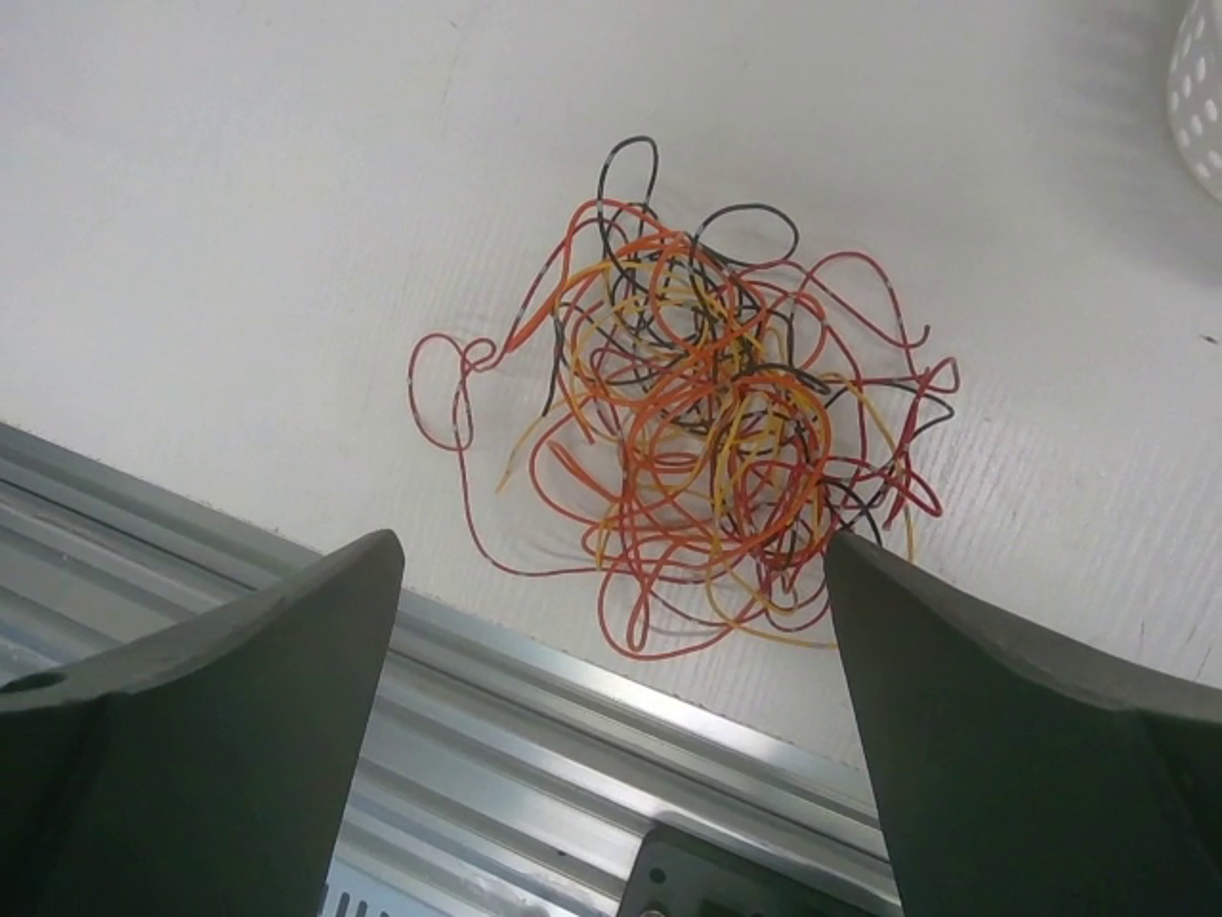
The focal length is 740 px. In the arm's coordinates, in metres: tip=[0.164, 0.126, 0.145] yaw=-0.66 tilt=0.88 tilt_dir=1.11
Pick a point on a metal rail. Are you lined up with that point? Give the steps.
Metal rail: at (499, 698)
Going straight down, the gripper lands at: (692, 498)
Gap right in the image ≈ -0.084 m
Gap up in the image ≈ -0.086 m
Image right, in the arm's axes = (cos(yaw), sin(yaw)) = (cos(-0.66), sin(-0.66)) = (0.790, -0.613)
Image up, in the arm's axes = (-sin(yaw), cos(yaw)) = (0.613, 0.790)
Move = gap right × image right + gap up × image up = -0.084 × (0.790, -0.613) + (-0.086) × (0.613, 0.790) = (-0.119, -0.016) m
New position = tip + move = (0.164, 0.126) + (-0.119, -0.016) = (0.045, 0.110) m
Length of the move = √((-0.119)² + (-0.016)²) = 0.120 m
Lined up (within 0.02 m)? 0.120 ≥ 0.02, so no
